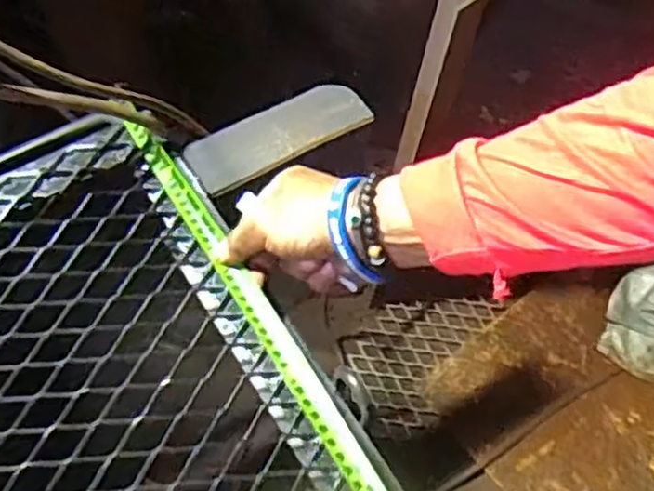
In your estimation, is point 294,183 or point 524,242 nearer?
point 524,242

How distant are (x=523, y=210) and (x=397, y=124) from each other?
0.943 meters

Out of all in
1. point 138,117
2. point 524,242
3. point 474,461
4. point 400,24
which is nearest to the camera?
point 524,242

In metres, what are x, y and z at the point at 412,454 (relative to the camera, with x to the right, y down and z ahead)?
(0.121, 0.294, 1.026)

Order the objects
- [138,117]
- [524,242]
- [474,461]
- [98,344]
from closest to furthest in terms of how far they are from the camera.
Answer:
[524,242] → [98,344] → [138,117] → [474,461]

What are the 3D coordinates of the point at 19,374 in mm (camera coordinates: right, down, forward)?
(-209, 88, 505)

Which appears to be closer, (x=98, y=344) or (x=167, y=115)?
(x=98, y=344)

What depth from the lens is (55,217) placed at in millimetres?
568

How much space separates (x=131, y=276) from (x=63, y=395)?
0.096m

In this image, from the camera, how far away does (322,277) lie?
0.508m

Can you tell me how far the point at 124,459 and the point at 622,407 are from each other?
82.1 centimetres

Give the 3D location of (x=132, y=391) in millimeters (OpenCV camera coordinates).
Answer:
(-133, 100, 504)

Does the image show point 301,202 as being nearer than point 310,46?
Yes

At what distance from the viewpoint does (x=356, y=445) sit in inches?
17.54

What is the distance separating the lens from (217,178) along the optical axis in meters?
0.595

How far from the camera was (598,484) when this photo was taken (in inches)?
39.51

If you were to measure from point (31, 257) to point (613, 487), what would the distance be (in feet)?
2.729

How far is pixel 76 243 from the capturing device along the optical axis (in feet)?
1.830

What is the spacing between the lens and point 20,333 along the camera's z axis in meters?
0.522

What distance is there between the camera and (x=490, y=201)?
397 millimetres

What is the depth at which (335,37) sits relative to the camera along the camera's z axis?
1252 mm

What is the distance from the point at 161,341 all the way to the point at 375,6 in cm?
81.9

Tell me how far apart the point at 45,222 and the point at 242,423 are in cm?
22.0
